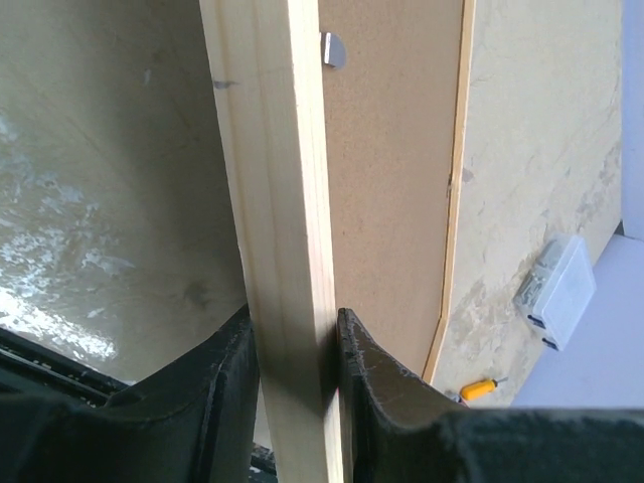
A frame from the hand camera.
[request] What's the length of the vector from the spot at pixel (594, 101) to the spot at pixel (605, 53)? Measure in cm.
[reply] 6.2 centimeters.
[request] How far is the spot at pixel (605, 53) from where the picture was taken? Measure in cm.
[reply] 58.8 centimeters.
[request] Which is farther away in this picture, the spot at pixel (594, 101) or the spot at pixel (60, 117)?
[reply] The spot at pixel (594, 101).
[request] Between the spot at pixel (538, 36) and the spot at pixel (582, 170), which is nearer the lens?
[reply] The spot at pixel (538, 36).
[request] Compute the depth of the spot at pixel (239, 352) in camera coordinates. Measure in cm.
[reply] 9.9 centimeters.
[request] How far from the camera would you say the spot at pixel (315, 198) is? Measure in cm.
[reply] 9.9 centimeters.
[request] Calculate the distance from the spot at pixel (239, 352) to the spot at pixel (60, 117). Measure in cm.
[reply] 17.2 centimeters.
